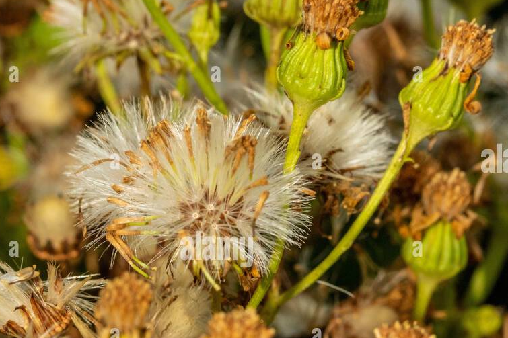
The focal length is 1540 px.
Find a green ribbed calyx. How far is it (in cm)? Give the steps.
Pixel: (447, 82)
Opposite edges: (409, 149), (481, 25)
Size in the image = √((481 − 409)² + (149 − 25)²) = 143 px
Actual size ≈ 1.1 cm
Distance = focal length × actual size / size in the image = 1540 × 1.1 / 143 = 11.8 cm
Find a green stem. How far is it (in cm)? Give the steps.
Pixel: (347, 234)
Opposite edges: (268, 320), (407, 135)
Size in the image = √((407 − 268)² + (320 − 135)²) = 231 px
Actual size ≈ 1.8 cm
Distance = focal length × actual size / size in the image = 1540 × 1.8 / 231 = 12.0 cm
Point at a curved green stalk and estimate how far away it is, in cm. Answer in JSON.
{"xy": [179, 48], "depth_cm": 12.4}
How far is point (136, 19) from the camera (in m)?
0.130
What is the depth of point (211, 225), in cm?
11.5
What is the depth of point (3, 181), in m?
0.152
